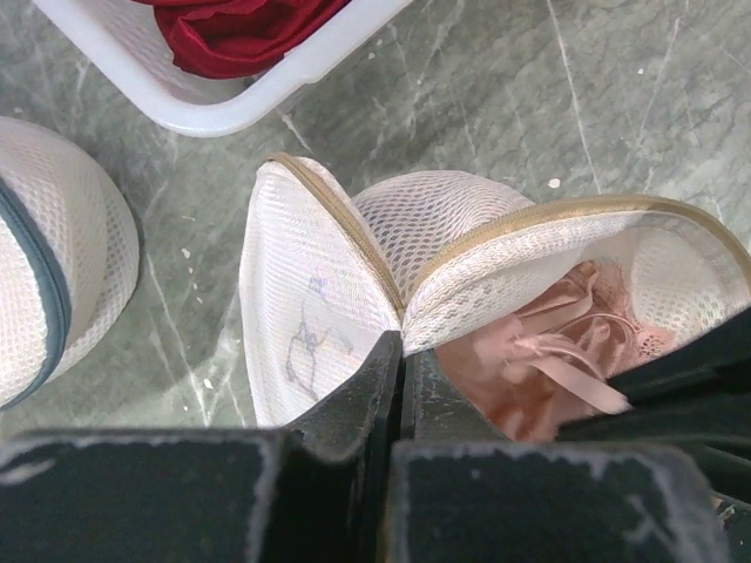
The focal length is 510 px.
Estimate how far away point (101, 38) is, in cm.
21.7
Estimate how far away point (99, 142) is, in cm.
31.7
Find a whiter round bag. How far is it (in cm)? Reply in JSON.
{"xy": [35, 241], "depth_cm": 20.7}
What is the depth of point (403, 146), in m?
0.326
